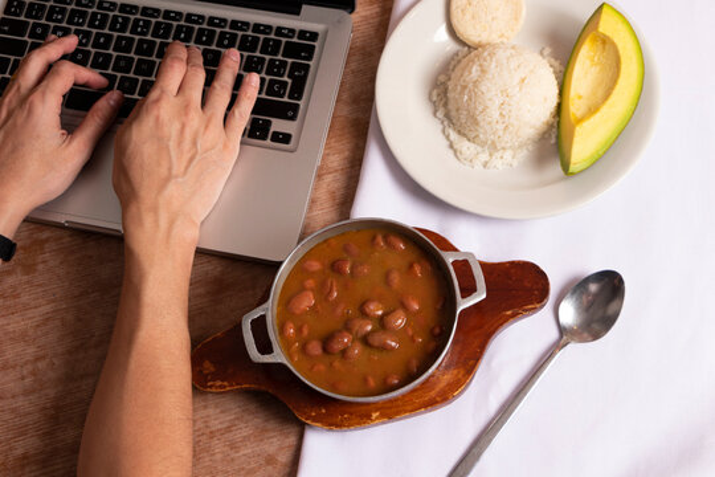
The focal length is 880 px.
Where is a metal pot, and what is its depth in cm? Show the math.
Position in the image: (333, 232)
Opposite edges: (242, 330), (478, 266)
Size in the image = √((478 − 242)² + (330 − 266)²) = 245 px
True size ≈ 19.1 cm
Depth = focal length × true size / size in the image = 880 × 19.1 / 245 = 68.6 cm
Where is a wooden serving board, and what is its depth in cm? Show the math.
Position in the image: (425, 396)
Opposite edges: (200, 388), (544, 304)
Size in the image = √((544 − 200)² + (388 − 304)²) = 354 px
True size ≈ 29.2 cm
Depth = focal length × true size / size in the image = 880 × 29.2 / 354 = 72.6 cm
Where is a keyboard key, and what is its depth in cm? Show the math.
Position in the image: (276, 109)
Opposite edges: (254, 106), (298, 111)
Size in the image = √((298 − 254)² + (111 − 106)²) = 44 px
True size ≈ 4.0 cm
Depth = focal length × true size / size in the image = 880 × 4.0 / 44 = 80.0 cm
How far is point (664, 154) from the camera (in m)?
0.796
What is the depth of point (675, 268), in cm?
76.9
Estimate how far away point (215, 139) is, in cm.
78.4
